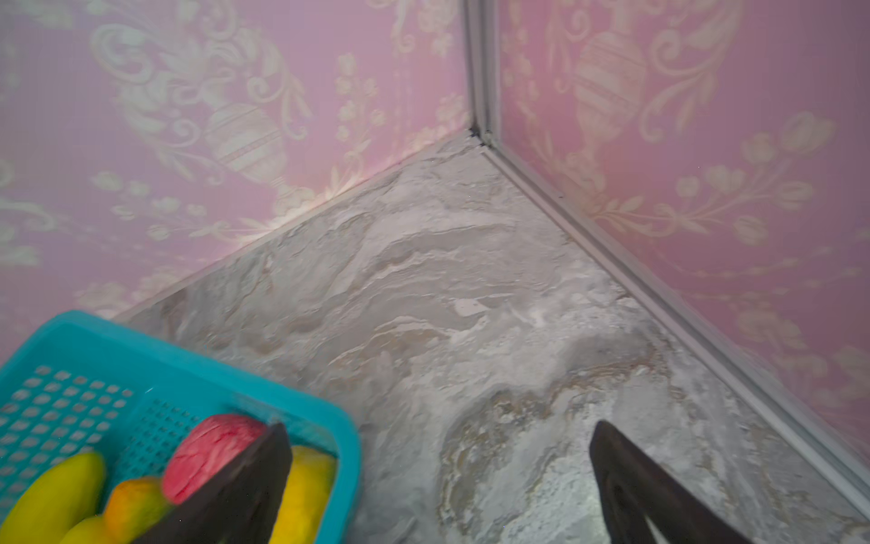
1. How far should the hand move laterally to line up with the basket at pixel <188, 358>?
193 mm left
2. Which horizontal and vertical shift centers the end effector on the pink-red fruit at pixel <207, 452>?
178 mm left; 143 mm down
3. How far does the hand have to reach forward to get level with the pink-red fruit at pixel <207, 452>?
About 92 mm
4. After going 280 mm forward, am I still short of the basket at pixel <188, 358>? Return a boolean.
False
